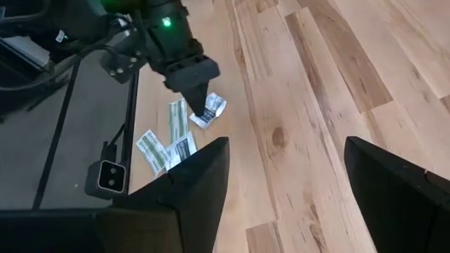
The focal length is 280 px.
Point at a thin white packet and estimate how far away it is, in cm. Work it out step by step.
Pixel: (215, 103)
Edges: (197, 124), (221, 97)
Size in pixels = sqrt((221 - 197)^2 + (124 - 97)^2) = 36 px
Real size: about 5.6 cm
Distance from the camera = focal length * real size / size in pixels = 280 * 5.6 / 36 = 43.6 cm
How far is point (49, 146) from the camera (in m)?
2.04
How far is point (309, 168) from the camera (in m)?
0.34
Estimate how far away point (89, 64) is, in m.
2.42
